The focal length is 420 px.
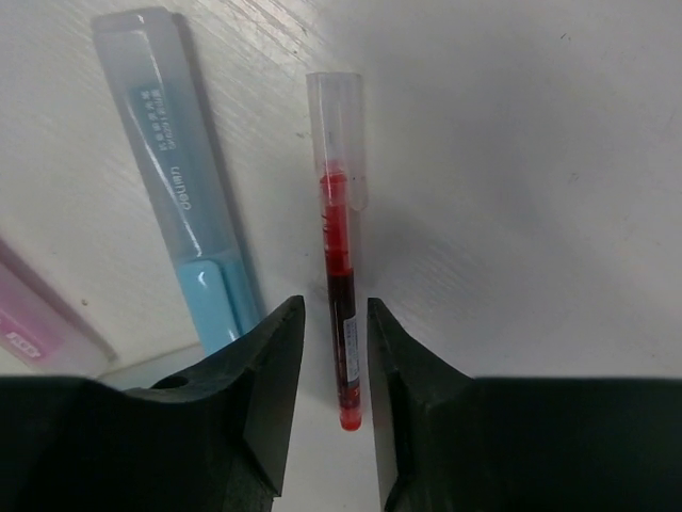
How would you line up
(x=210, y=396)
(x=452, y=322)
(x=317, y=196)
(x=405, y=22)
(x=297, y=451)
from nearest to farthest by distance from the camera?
(x=210, y=396) → (x=405, y=22) → (x=317, y=196) → (x=452, y=322) → (x=297, y=451)

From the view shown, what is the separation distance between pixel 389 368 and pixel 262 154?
0.274 ft

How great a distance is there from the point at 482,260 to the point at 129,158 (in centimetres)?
12.6

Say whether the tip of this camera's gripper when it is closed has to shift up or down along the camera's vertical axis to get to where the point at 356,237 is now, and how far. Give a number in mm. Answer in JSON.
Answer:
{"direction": "up", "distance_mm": 25}

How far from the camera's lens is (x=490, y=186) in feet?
0.457

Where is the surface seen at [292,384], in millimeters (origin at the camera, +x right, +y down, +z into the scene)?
(-17, 38, 121)

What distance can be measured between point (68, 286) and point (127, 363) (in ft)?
0.128

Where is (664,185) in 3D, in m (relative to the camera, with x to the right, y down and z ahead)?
(0.105, -0.023, 0.139)

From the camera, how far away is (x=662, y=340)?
0.165 metres

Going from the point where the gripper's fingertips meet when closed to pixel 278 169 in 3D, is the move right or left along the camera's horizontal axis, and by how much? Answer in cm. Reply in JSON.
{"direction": "left", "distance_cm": 1.8}

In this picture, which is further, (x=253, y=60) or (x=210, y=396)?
(x=253, y=60)

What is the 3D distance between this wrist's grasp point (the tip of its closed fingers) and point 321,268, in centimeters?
1.5

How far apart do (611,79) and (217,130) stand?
12.2 centimetres

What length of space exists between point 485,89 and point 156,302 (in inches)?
5.47

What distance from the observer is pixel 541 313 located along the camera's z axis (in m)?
0.160

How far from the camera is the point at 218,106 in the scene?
0.423 feet

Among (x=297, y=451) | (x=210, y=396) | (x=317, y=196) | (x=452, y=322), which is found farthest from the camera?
(x=297, y=451)

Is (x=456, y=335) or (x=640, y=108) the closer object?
(x=640, y=108)

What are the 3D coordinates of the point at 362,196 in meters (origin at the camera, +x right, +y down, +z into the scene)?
(0.004, -0.019, 0.140)

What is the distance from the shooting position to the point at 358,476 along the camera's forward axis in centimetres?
20.1

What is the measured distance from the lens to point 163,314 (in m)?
0.162

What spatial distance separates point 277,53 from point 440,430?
11.6 cm

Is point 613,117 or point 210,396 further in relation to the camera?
point 613,117

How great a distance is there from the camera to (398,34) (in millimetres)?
120

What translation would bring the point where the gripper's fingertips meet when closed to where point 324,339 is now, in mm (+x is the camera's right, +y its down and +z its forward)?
(-5, 15, 18)

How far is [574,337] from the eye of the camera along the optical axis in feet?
0.541

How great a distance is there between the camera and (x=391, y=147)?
0.440 feet
